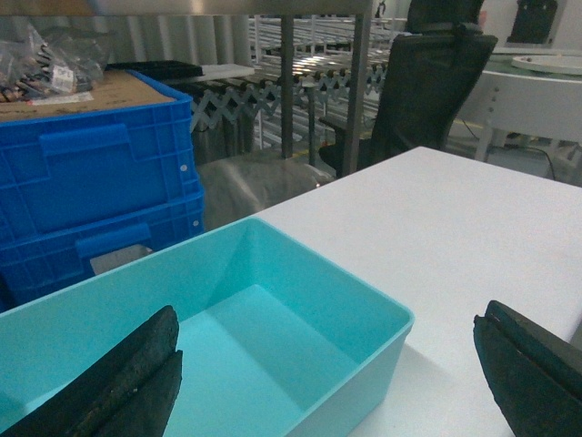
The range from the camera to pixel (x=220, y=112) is 1629 mm.
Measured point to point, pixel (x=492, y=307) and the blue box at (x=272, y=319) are 357 mm apart.
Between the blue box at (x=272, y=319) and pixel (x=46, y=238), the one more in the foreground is the blue box at (x=272, y=319).
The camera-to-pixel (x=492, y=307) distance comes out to 98 mm.
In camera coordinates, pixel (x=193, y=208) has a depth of 631 mm.
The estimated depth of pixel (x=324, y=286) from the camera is 382 mm.
